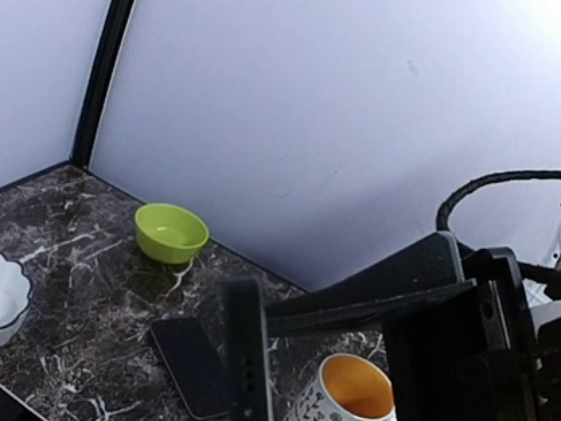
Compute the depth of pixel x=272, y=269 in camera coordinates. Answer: It's about 84.8 cm away.
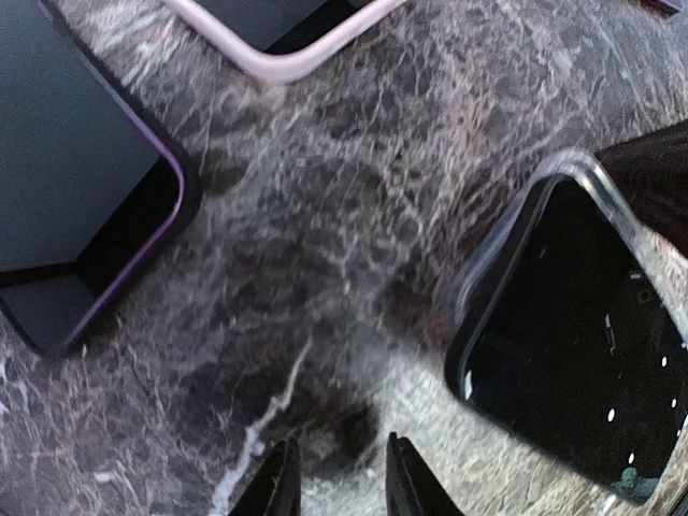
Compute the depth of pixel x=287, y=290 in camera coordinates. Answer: It's about 10.0 cm away.
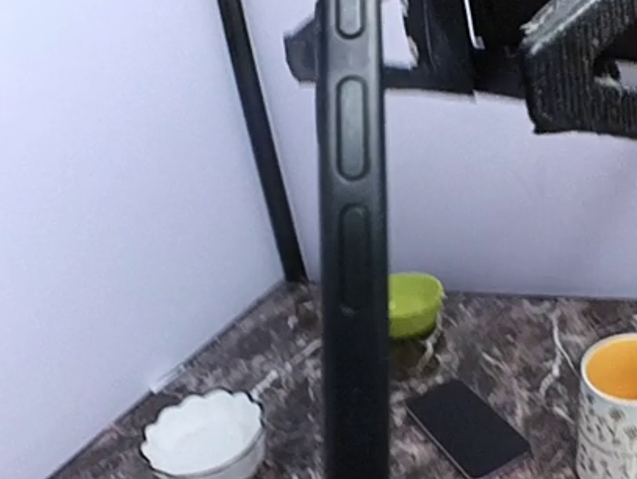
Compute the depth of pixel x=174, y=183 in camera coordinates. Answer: It's about 77.9 cm away.
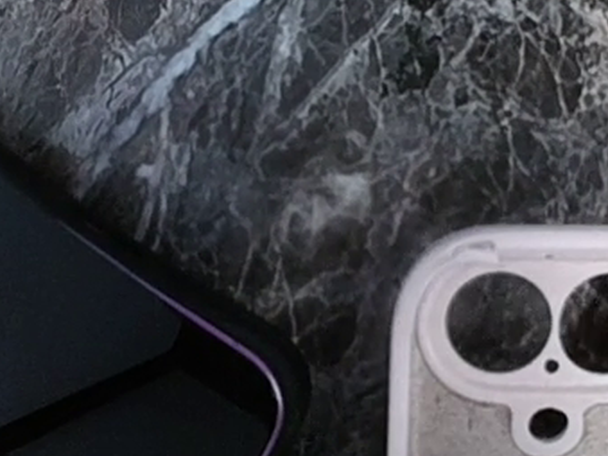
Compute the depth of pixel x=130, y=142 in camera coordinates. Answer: It's about 13.5 cm away.
